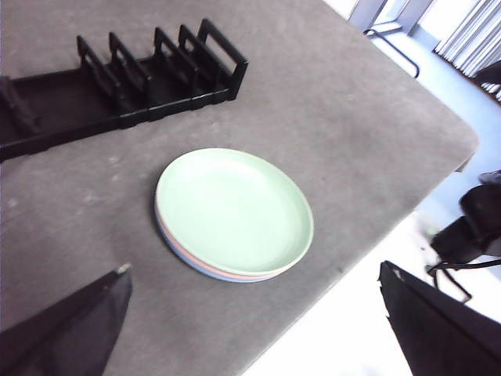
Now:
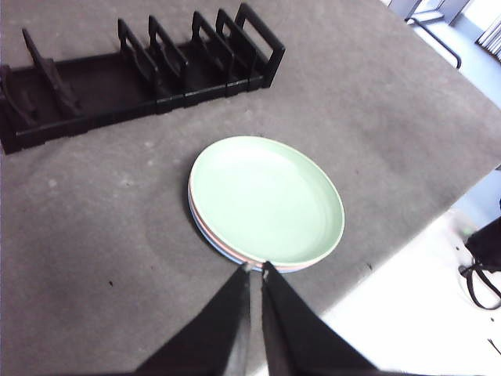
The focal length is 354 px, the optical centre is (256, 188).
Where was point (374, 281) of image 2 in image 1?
[345, 285]
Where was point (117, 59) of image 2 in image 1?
[77, 75]
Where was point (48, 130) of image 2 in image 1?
[6, 149]
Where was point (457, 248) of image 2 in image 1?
[422, 248]
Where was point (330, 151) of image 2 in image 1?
[297, 160]
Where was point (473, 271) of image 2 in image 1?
[439, 270]
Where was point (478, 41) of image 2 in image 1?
[435, 49]
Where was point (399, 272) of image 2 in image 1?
[368, 274]
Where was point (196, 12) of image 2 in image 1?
[157, 28]
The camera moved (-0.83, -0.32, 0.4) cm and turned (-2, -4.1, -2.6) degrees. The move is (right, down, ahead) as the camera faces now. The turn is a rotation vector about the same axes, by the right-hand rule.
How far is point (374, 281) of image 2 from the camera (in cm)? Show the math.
In image 1: (345, 285)
Lens distortion: small
With the camera's turn undone = (345, 285) rotated by (2, 4.1, 2.6) degrees = (367, 278)
Disparity in x = 367 - 374 = -7 px, too small to triangulate
Depth by eye ~ 47.4 cm
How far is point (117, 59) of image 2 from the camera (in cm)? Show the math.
In image 1: (77, 75)
Lens distortion: small
With the camera's turn undone = (77, 75) rotated by (2, 4.1, 2.6) degrees = (111, 58)
Disparity in x = 111 - 117 = -6 px, too small to triangulate
Depth by eye ~ 52.7 cm
